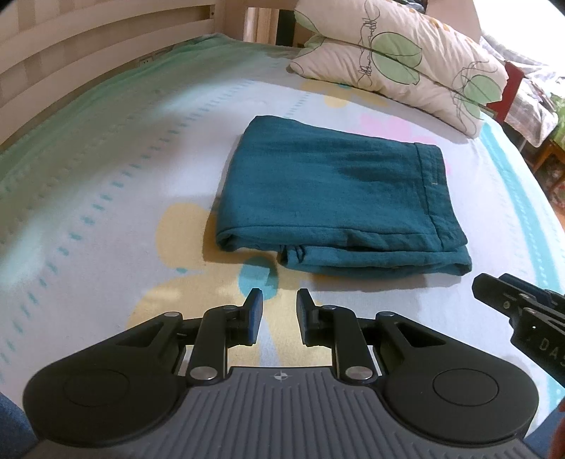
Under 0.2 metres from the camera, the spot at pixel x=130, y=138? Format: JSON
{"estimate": false}
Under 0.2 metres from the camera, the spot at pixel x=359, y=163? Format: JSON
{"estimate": false}
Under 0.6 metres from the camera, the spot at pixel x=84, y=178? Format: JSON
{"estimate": true}
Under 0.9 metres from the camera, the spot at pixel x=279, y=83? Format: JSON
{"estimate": true}
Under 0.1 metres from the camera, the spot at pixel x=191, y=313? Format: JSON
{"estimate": false}
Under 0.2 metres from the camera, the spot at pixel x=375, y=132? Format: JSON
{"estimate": false}
